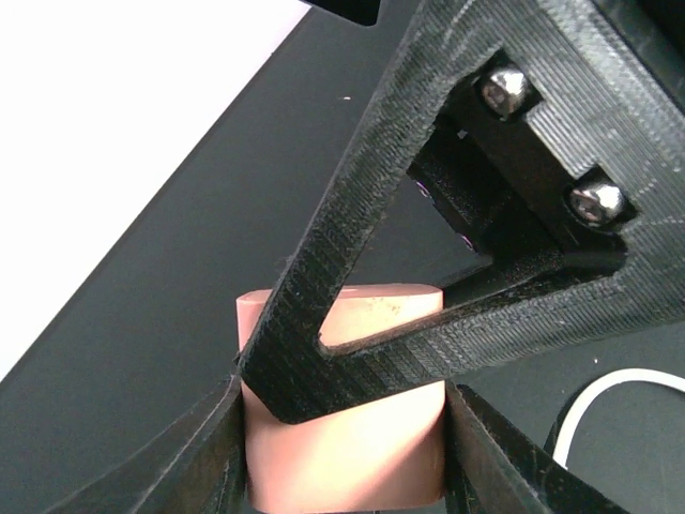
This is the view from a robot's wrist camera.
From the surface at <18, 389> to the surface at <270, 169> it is 337 millimeters.
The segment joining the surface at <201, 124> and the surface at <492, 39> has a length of 567 millimeters.
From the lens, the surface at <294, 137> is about 479 millimeters away.
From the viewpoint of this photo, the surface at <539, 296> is 69 millimeters away.
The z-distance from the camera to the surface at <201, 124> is 565 millimeters.
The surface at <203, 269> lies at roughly 422 millimeters from the camera.
